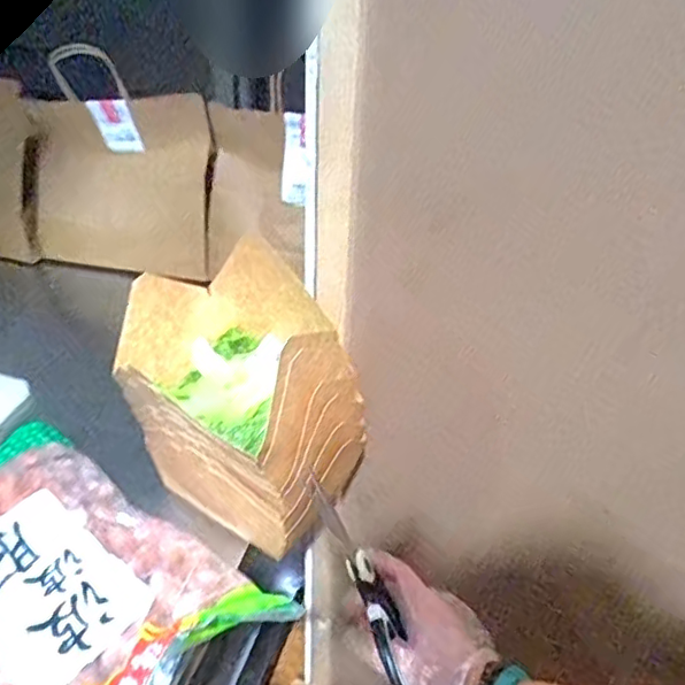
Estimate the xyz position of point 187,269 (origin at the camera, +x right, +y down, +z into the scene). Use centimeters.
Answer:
(-25.0, -11.8, 106.4)

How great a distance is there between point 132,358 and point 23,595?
0.22 meters

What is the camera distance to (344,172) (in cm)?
54.9

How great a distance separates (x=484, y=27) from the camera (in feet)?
1.40

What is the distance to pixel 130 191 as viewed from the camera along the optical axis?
102.4 cm

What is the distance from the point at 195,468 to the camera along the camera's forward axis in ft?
1.97

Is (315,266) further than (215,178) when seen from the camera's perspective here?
No

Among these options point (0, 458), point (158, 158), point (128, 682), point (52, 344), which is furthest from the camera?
point (52, 344)

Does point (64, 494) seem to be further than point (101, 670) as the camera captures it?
Yes

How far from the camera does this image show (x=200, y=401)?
2.076 ft

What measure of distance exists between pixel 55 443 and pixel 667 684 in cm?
76.3

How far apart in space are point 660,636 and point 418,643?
0.48 metres

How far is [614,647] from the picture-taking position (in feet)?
2.68

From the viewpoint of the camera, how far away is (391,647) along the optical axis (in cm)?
46.4

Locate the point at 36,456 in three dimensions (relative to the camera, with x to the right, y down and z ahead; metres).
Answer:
(-0.300, 0.112, 0.645)

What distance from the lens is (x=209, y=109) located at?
94.5cm

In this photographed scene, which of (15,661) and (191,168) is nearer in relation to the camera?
(15,661)

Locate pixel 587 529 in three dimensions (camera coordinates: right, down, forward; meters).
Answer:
(0.291, 0.221, 0.780)

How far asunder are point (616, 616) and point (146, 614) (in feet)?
1.88

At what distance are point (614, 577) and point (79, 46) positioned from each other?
0.97m

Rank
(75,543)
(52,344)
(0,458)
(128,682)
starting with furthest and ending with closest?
(52,344)
(0,458)
(75,543)
(128,682)

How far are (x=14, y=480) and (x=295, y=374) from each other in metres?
0.31

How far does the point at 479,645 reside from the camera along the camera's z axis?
0.47 metres
